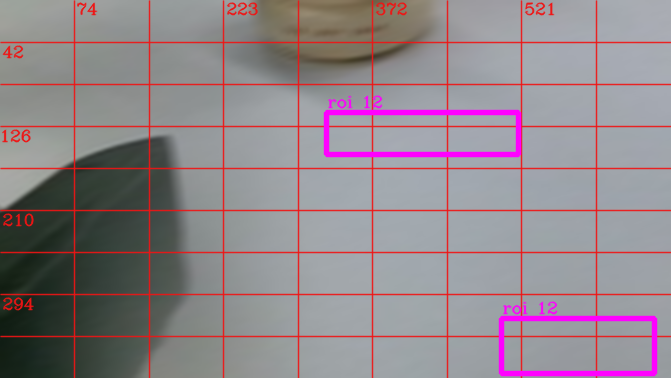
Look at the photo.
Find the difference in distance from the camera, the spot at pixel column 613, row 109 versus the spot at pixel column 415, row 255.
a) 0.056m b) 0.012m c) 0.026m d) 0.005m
a
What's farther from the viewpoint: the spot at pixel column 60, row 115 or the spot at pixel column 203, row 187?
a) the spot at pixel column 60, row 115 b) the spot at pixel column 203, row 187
a
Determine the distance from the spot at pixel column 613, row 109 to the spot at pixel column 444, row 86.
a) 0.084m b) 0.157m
a
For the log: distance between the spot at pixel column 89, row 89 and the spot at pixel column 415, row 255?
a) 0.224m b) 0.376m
a
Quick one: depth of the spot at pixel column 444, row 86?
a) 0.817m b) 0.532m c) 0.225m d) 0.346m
d
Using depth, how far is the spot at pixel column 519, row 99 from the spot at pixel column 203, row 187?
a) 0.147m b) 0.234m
a
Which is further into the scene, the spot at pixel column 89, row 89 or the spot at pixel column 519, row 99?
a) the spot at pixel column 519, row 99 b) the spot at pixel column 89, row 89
b
